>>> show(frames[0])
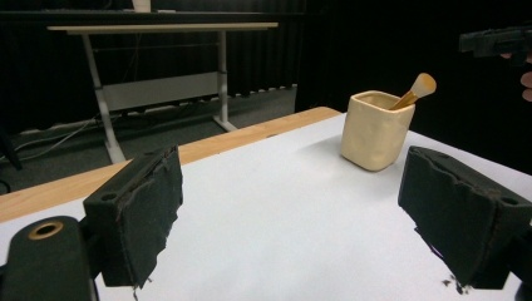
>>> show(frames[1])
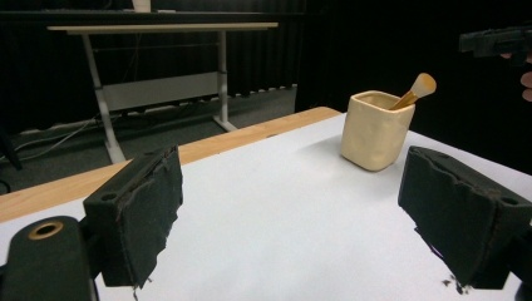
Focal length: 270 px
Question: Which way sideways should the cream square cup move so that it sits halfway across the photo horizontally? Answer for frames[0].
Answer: left

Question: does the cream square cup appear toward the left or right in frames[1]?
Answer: right

